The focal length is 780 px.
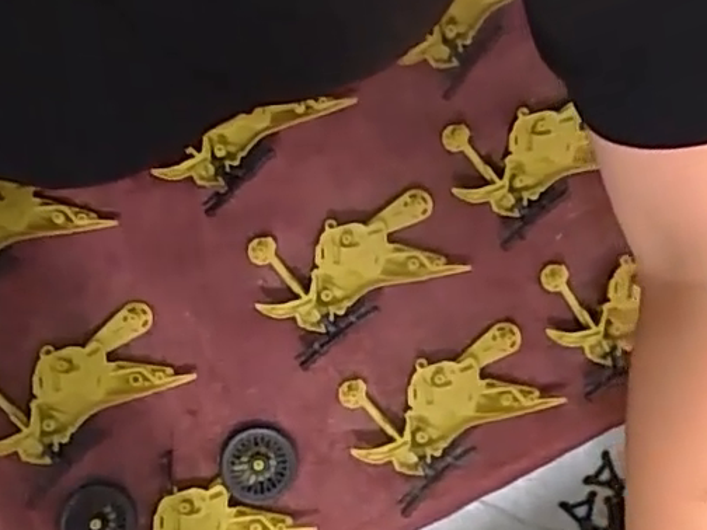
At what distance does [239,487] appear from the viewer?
393mm

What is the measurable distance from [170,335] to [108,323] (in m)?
0.032

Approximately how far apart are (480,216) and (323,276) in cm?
8.9

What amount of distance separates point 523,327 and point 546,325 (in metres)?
0.012

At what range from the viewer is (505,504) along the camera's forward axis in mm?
410

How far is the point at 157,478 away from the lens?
0.396m

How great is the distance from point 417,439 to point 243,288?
0.388ft

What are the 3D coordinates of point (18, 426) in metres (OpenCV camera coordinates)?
(-0.169, 0.082, 0.393)

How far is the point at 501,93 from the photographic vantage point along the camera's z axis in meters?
0.421

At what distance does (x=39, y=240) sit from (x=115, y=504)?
14.1 cm

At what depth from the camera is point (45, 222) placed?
403 millimetres

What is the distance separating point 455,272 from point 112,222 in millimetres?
180

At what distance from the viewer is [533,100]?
42.0 cm

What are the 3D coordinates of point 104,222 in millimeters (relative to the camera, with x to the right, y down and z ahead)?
(-129, -22, 403)

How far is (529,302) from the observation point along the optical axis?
415 millimetres

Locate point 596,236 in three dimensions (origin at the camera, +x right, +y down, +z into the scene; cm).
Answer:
(12.9, -1.5, 41.6)

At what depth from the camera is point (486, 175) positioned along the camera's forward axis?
41.4cm

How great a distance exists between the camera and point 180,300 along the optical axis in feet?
1.328
